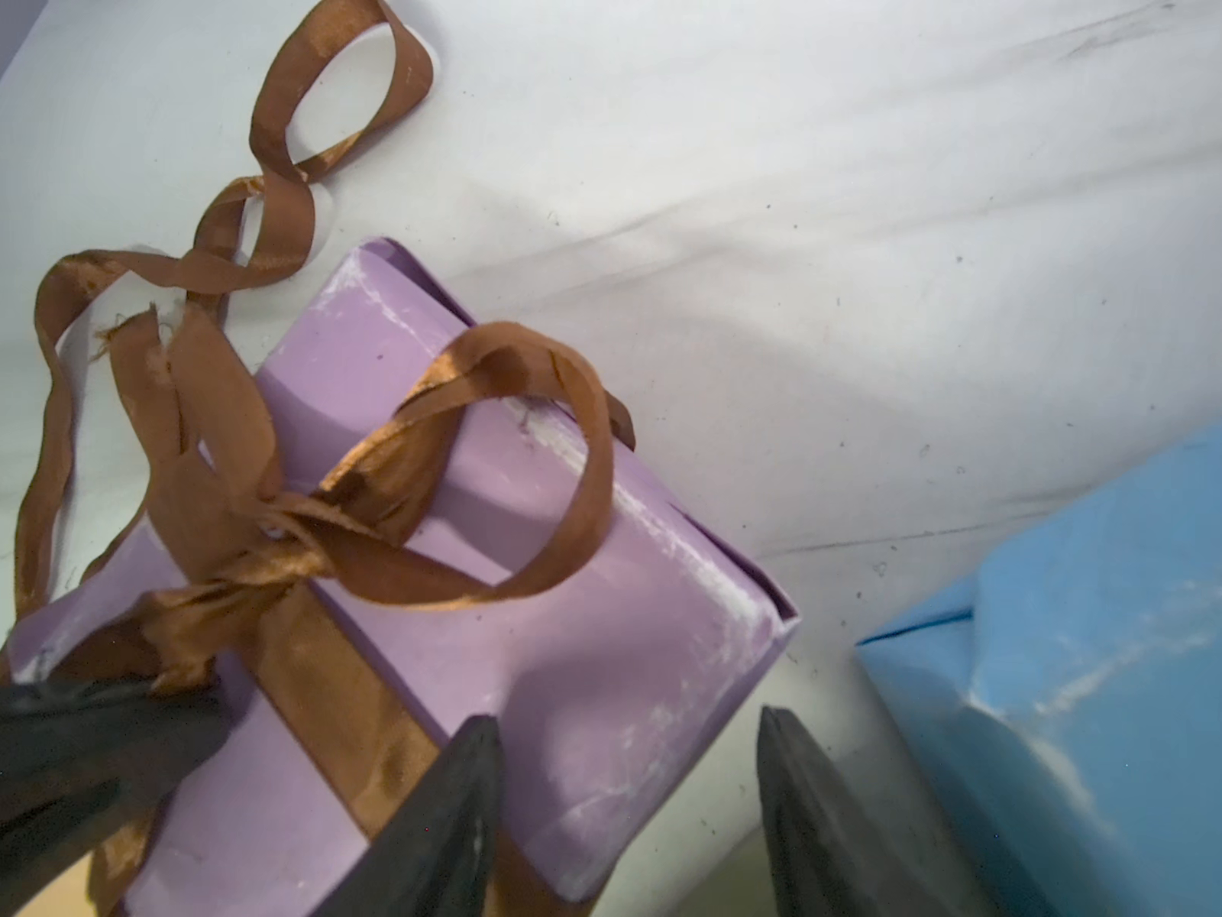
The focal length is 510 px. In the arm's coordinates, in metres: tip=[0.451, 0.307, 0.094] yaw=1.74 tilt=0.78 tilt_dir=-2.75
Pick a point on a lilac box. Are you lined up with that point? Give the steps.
Lilac box: at (615, 670)
Spot straight below the gripper: (627, 742)
Error right in the picture ≈ -0.001 m
Error up in the picture ≈ 0.011 m
Picture right, in the arm's axes = (cos(yaw), sin(yaw)) = (cos(1.74), sin(1.74)) = (-0.168, 0.986)
Picture up, in the arm's axes = (-sin(yaw), cos(yaw)) = (-0.986, -0.168)
Move = error right * picture right + error up * picture up = -0.001 * (-0.168, 0.986) + 0.011 * (-0.986, -0.168) = (-0.011, -0.003) m
New position = tip + move = (0.451, 0.307) + (-0.011, -0.003) = (0.440, 0.304) m
Length of the move = sqrt((-0.011)^2 + (-0.003)^2) = 0.011 m
Lined up (within 0.02 m)? 0.011 < 0.02, so yes
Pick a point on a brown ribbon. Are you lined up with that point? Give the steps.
Brown ribbon: at (248, 536)
Spot straight below the gripper: (627, 742)
Error right in the picture ≈ -0.084 m
Error up in the picture ≈ 0.036 m
Picture right, in the arm's axes = (cos(yaw), sin(yaw)) = (cos(1.74), sin(1.74)) = (-0.168, 0.986)
Picture up, in the arm's axes = (-sin(yaw), cos(yaw)) = (-0.986, -0.168)
Move = error right * picture right + error up * picture up = -0.084 * (-0.168, 0.986) + 0.036 * (-0.986, -0.168) = (-0.021, -0.089) m
New position = tip + move = (0.451, 0.307) + (-0.021, -0.089) = (0.430, 0.218) m
Length of the move = sqrt((-0.021)^2 + (-0.089)^2) = 0.091 m
Lined up (within 0.02 m)? 0.091 >= 0.02, so no
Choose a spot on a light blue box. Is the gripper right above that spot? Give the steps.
Light blue box: at (1124, 689)
Spot straight below the gripper: (627, 742)
Error right in the picture ≈ 0.077 m
Error up in the picture ≈ 0.011 m
Picture right, in the arm's axes = (cos(yaw), sin(yaw)) = (cos(1.74), sin(1.74)) = (-0.168, 0.986)
Picture up, in the arm's axes = (-sin(yaw), cos(yaw)) = (-0.986, -0.168)
Move = error right * picture right + error up * picture up = 0.077 * (-0.168, 0.986) + 0.011 * (-0.986, -0.168) = (-0.024, 0.074) m
New position = tip + move = (0.451, 0.307) + (-0.024, 0.074) = (0.427, 0.381) m
Length of the move = sqrt((-0.024)^2 + 0.074^2) = 0.078 m
Lined up (within 0.02 m)? 0.078 >= 0.02, so no
